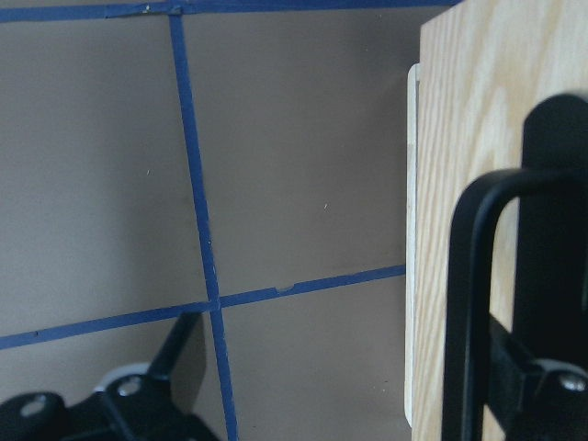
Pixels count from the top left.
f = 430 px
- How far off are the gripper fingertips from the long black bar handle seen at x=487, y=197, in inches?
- 2.8 inches.
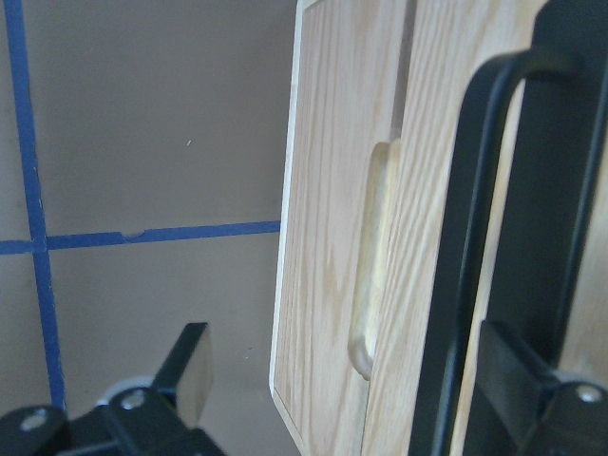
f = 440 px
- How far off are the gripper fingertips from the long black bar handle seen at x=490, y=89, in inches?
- 3.7 inches.
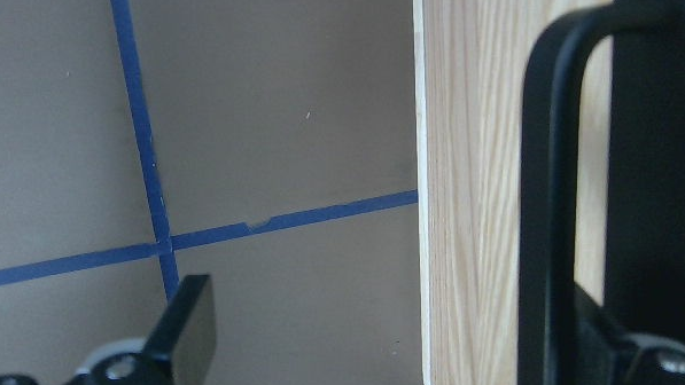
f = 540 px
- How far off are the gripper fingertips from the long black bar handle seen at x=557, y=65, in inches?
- 3.3 inches.
